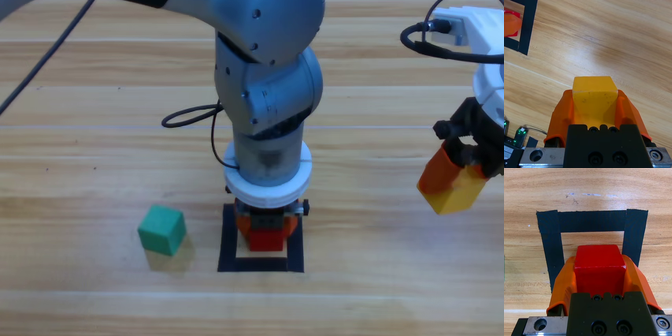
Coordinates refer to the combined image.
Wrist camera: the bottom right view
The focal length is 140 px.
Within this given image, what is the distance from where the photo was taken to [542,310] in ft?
0.62

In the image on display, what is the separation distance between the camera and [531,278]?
163 mm

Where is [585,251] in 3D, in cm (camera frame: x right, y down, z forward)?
(-0.2, 0.0, 13.0)

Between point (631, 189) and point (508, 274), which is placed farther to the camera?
point (508, 274)

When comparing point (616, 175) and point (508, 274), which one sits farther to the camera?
point (508, 274)

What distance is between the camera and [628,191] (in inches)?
4.64

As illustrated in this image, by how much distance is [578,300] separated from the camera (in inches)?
3.06

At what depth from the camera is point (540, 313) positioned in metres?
0.19

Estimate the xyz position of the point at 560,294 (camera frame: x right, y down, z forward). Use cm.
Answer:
(-1.9, 2.9, 9.4)

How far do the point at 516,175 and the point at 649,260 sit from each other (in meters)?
0.15

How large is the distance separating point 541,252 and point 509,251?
0.04 m

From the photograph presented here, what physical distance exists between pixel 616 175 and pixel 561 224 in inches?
2.53

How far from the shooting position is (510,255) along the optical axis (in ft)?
0.49

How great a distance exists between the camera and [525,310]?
0.620 ft

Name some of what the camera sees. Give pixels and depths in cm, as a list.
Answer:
- red cube (600, 267): 11.0 cm
- black tape rectangle (593, 221): 13.0 cm

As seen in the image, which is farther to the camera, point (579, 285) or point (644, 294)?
point (579, 285)

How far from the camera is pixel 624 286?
0.374ft

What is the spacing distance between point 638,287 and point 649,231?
0.211 ft
